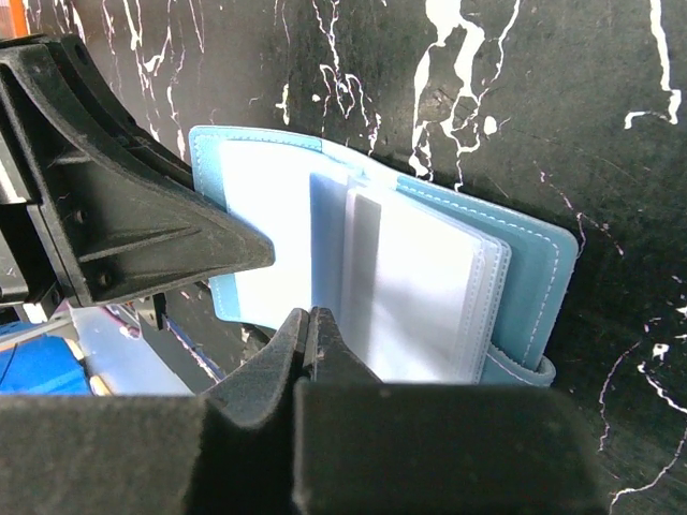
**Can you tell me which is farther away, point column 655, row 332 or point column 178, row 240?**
Point column 178, row 240.

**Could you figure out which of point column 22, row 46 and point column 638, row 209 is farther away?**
Point column 22, row 46.

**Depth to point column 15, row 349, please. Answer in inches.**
28.0 in.

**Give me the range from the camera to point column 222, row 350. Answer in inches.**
12.8 in.

